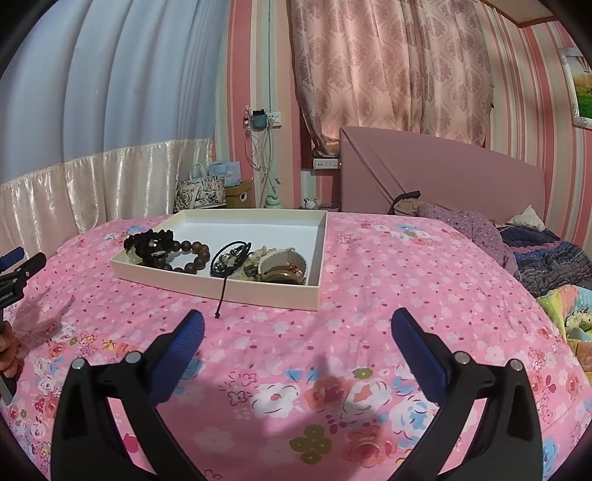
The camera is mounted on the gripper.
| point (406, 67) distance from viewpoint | 92.1 cm |
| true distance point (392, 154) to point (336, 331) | 121.1 cm |
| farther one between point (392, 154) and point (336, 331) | point (392, 154) |
